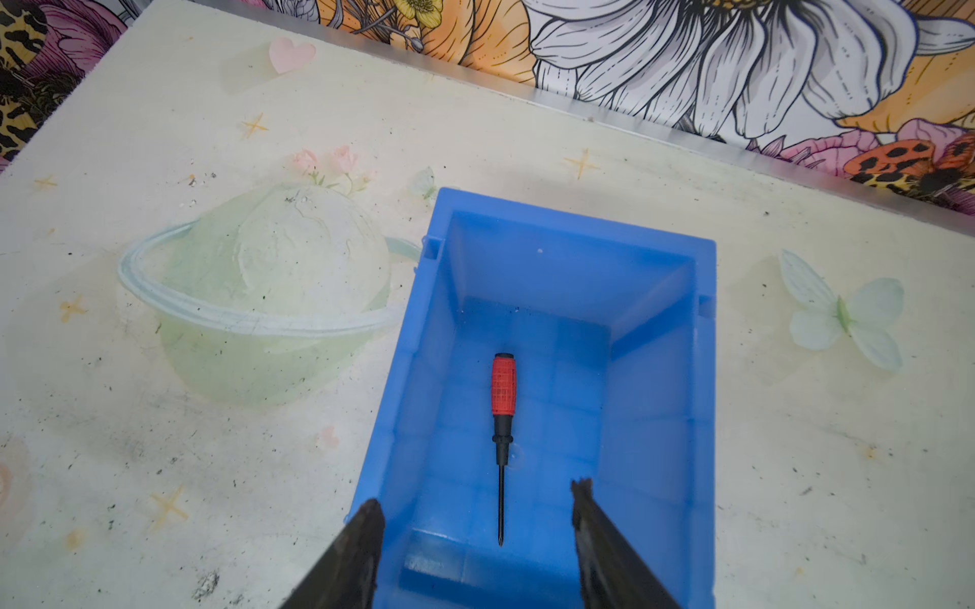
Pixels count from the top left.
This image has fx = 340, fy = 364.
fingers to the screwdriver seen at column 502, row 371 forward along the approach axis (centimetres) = 15.0
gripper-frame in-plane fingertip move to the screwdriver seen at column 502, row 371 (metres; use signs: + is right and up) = 0.021, -0.060
